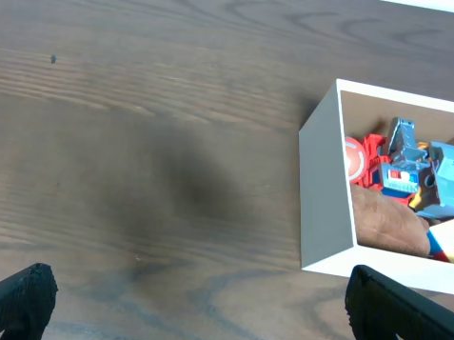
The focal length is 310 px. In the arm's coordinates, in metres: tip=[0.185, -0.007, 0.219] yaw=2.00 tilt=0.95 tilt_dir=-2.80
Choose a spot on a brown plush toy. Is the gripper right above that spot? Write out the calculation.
Brown plush toy: at (391, 230)
Spot straight below the gripper: (163, 318)
Gap right in the picture ≈ 0.209 m
Gap up in the picture ≈ 0.077 m
Picture right, in the arm's axes = (cos(yaw), sin(yaw)) = (cos(2.00), sin(2.00)) = (-0.416, 0.909)
Picture up, in the arm's axes = (-sin(yaw), cos(yaw)) = (-0.909, -0.416)
Move = gap right × picture right + gap up × picture up = 0.209 × (-0.416, 0.909) + 0.077 × (-0.909, -0.416) = (-0.157, 0.158) m
New position = tip + move = (0.185, -0.007) + (-0.157, 0.158) = (0.028, 0.151) m
Length of the move = √((-0.157)² + 0.158²) = 0.223 m
Lined up (within 0.02 m)? 0.223 ≥ 0.02, so no
